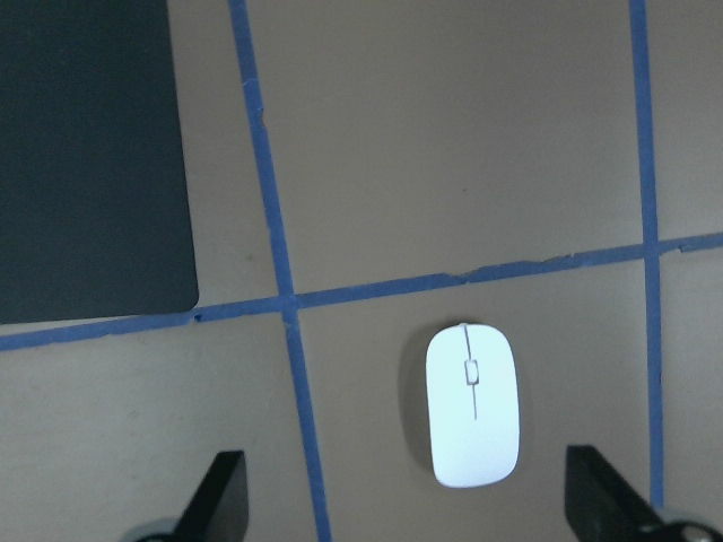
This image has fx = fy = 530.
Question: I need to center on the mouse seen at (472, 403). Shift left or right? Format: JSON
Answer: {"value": "right"}

